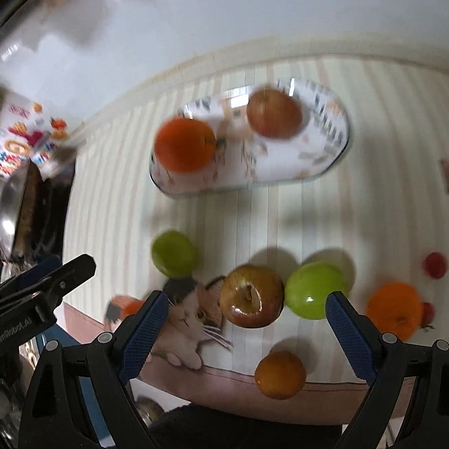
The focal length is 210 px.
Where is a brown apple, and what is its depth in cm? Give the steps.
Position in the image: (252, 292)
Endpoints: (220, 296), (283, 296)
Apparent span = 283 - 220 = 63 px
True span ≈ 6.0 cm
Distance = focal length * true span / apparent span = 210 * 6.0 / 63 = 20.0 cm
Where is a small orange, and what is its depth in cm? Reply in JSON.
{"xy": [185, 144], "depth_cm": 21.8}
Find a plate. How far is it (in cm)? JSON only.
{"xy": [248, 159], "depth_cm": 25.7}
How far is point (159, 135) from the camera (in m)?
0.221
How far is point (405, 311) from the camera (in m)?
0.143
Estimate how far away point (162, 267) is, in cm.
23.3
